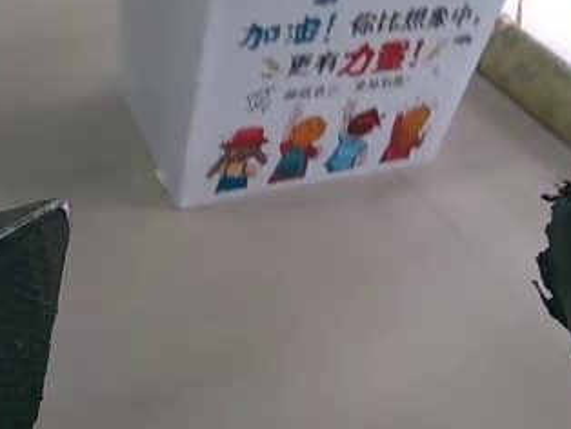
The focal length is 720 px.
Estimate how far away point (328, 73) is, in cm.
32.2
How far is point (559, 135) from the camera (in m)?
0.458
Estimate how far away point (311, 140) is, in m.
0.345
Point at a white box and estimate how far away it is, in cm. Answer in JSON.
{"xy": [302, 4], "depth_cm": 29.5}
